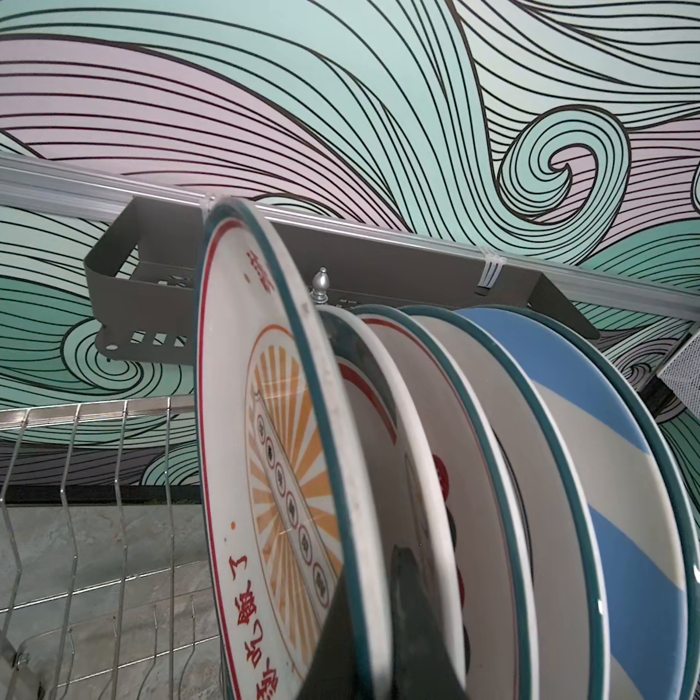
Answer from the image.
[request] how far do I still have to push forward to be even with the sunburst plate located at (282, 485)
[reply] ~2.3 inches
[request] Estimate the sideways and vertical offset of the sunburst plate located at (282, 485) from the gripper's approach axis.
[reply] left 1.5 inches, then down 1.3 inches
